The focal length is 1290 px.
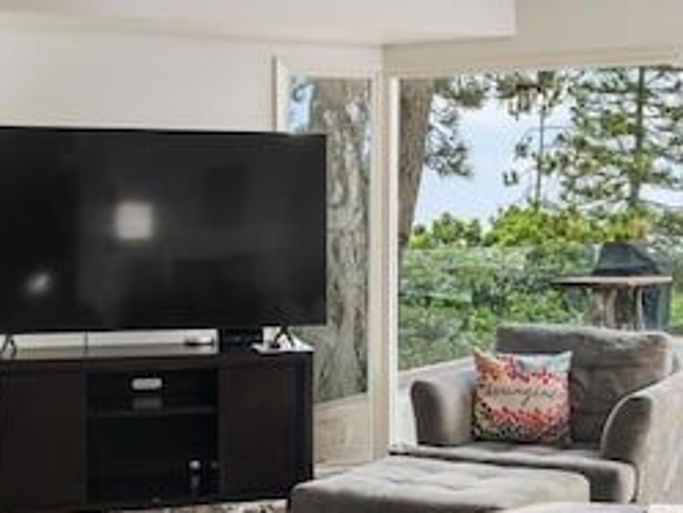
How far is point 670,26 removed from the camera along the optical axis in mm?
5393

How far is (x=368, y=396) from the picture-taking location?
624 centimetres

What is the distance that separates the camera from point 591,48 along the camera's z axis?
5.61m

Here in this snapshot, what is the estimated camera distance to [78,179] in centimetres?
537

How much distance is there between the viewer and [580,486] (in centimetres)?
427

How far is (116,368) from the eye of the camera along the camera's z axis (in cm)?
522

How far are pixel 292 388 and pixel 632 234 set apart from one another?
1661 millimetres

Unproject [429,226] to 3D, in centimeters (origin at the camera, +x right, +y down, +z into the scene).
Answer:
(43, -15, 623)

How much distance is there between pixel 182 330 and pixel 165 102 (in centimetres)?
109

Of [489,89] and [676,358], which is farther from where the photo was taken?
[489,89]

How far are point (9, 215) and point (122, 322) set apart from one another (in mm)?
610

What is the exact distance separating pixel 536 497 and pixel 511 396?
91cm

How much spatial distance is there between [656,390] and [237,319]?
1.84m

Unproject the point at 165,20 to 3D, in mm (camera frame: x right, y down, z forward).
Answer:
(-731, -994, 5521)

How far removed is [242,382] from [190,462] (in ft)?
1.33

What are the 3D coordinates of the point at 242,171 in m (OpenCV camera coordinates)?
(-0.41, -0.36, 5.55)

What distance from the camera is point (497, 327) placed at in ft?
19.2

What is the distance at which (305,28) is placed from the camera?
5730 mm

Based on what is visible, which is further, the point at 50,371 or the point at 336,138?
the point at 336,138

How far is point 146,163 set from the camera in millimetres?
5437
